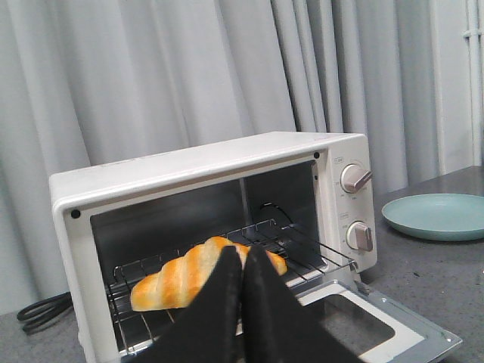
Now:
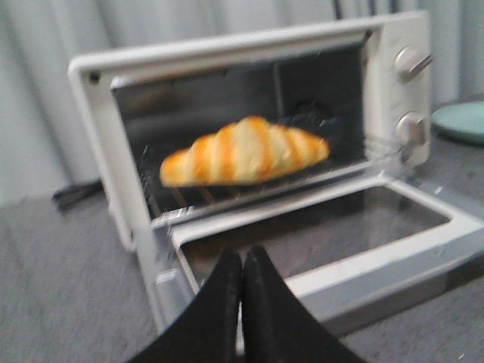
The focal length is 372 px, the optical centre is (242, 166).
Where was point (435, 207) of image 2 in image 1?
[382, 318]
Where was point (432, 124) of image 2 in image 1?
[383, 219]
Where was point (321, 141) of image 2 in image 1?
[279, 257]
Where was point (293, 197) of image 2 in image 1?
hidden
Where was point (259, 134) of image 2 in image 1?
hidden
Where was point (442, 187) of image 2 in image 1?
[386, 298]
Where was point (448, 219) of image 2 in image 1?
[393, 332]
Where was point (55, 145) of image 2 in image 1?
[25, 259]
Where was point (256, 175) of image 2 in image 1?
hidden
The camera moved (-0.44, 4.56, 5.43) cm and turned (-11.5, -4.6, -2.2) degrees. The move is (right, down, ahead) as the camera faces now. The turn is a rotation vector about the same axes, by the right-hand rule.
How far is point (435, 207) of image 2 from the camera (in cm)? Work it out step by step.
In image 1: (382, 318)
Lens distortion: small
With the camera's turn undone = (382, 318) rotated by (11.5, 4.6, 2.2) degrees = (403, 245)
Shift in y = 245 - 207 = 38 px
Pixels from centre = 245 - 166 = 79 px
Depth = (focal length * move down - pixels from centre * move ahead) / shift = (372 * 4.56 - 79 * 5.43) / 38 = (1696.32 - 428.97) / 38 = 1267.35 / 38 = 33.4 cm
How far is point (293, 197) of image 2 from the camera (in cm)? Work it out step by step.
In image 1: hidden, so can't triangulate
Depth by eye ≈ 38.5 cm
